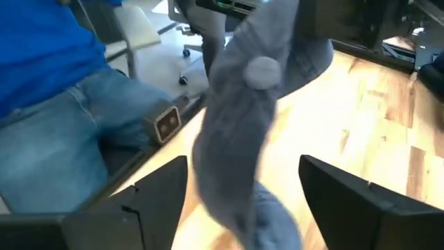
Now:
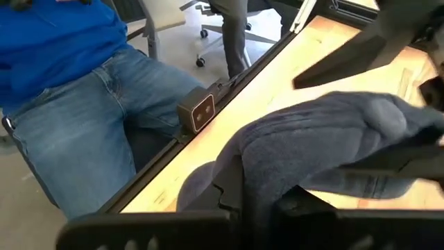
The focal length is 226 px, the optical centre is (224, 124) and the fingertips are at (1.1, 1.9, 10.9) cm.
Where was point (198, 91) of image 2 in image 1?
[162, 103]
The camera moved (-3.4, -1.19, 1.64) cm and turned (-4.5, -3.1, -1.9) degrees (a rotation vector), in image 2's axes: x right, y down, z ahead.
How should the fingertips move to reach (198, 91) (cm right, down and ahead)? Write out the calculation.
Same point in image 1: (162, 103)
Lens distortion: small
Without the rotation = (162, 103) rotated by (4.5, 3.1, 1.9) degrees = (175, 83)
Disparity in x = 175 − 198 = -23 px
Pixels from centre = 175 − 224 = -49 px
Depth = (focal length × move right − pixels from centre × move ahead) ÷ disparity = (226 × (-3.4) − (-49) × 1.64) ÷ (-23) = (-768.4 − (-80.36)) ÷ (-23) = -688.04 ÷ (-23) = 29.9 cm
Right of the camera = (x − centre x) × depth ÷ focal length = (198 − 224) × 29.9 ÷ 226 = -3.4 cm
Down from the camera = (y − centre y) × depth ÷ focal length = (91 − 124) × 29.9 ÷ 226 = -4.4 cm
Offset = (right, down, depth) − fingertips = (-3.4, -4.4, 29.9) − (1.1, 1.9, 10.9) = (-4.5, -6.3, 19.0) cm
Would the fingertips close on that exact spot? no
